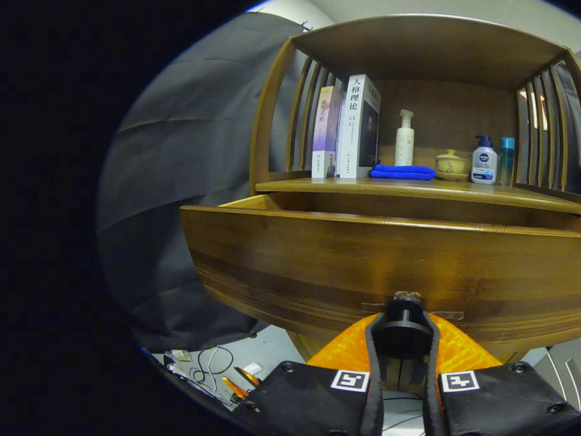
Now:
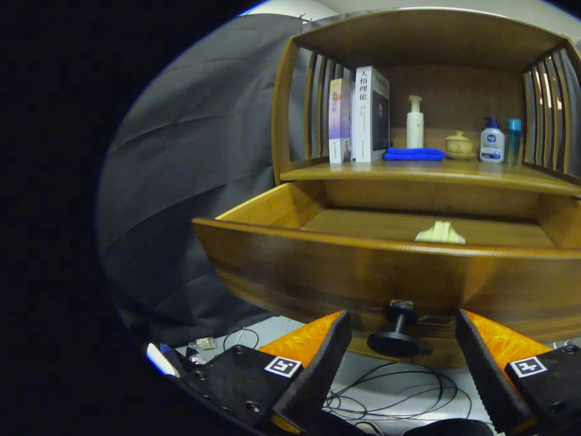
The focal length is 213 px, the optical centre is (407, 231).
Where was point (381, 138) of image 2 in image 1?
[368, 154]
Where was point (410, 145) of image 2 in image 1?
[398, 162]
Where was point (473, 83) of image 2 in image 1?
[466, 101]
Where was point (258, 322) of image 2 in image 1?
[233, 341]
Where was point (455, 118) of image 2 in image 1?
[446, 136]
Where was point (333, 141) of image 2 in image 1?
[317, 153]
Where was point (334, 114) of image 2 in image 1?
[321, 124]
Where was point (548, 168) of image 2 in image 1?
[543, 187]
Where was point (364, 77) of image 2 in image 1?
[357, 85]
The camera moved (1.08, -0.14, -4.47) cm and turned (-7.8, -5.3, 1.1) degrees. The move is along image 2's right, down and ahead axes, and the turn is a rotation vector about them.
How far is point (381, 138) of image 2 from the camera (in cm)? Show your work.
Same point in image 1: (368, 154)
Lens distortion: too large to triangulate
Depth ≈ 47.2 cm
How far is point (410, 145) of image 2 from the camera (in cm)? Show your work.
Same point in image 1: (398, 162)
Lens distortion: too large to triangulate
Depth ≈ 50.2 cm
